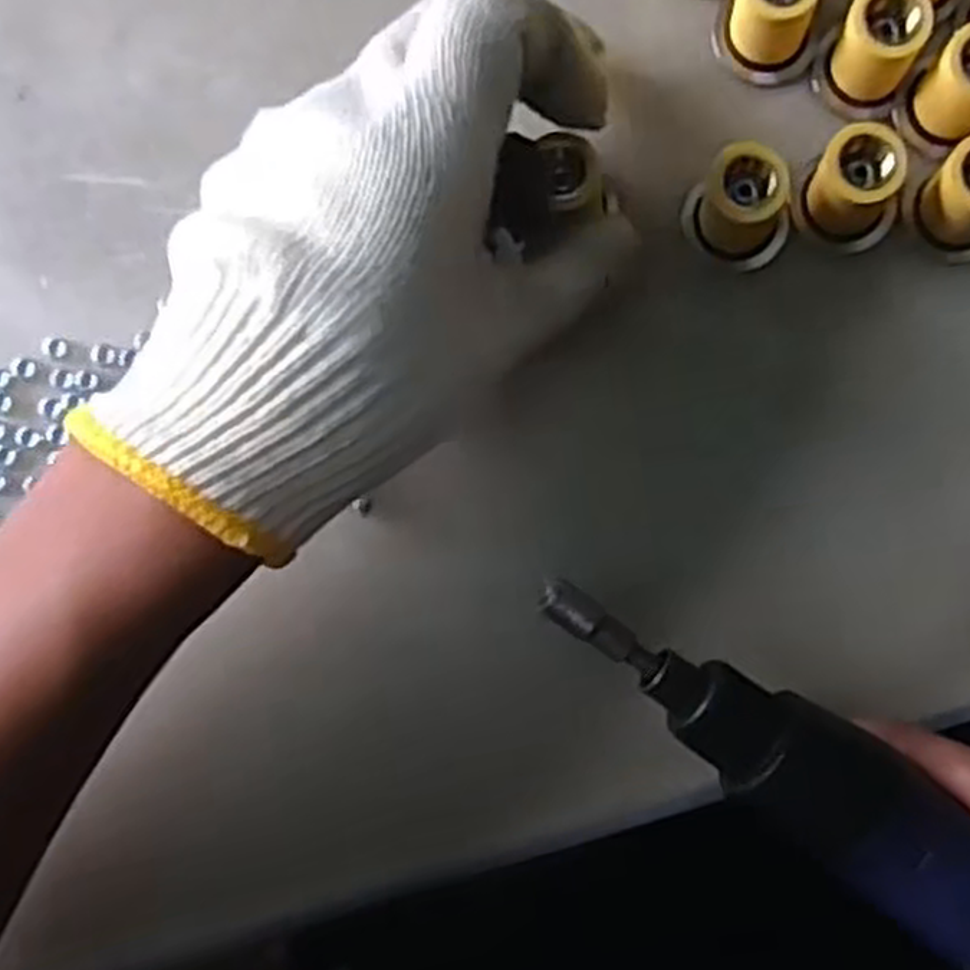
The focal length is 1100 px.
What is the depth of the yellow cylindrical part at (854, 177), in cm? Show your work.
Edge pixels: (856, 123), (856, 245)
Physical size ≈ 3.5 cm
Size in pixels = 245 - 123 = 122 px
Distance from the camera = focal length · physical size / size in pixels = 1100 · 3.5 / 122 = 31.6 cm
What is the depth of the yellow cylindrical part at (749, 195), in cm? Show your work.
Edge pixels: (744, 141), (744, 262)
Physical size ≈ 3.4 cm
Size in pixels = 262 - 141 = 121 px
Distance from the camera = focal length · physical size / size in pixels = 1100 · 3.4 / 121 = 30.9 cm
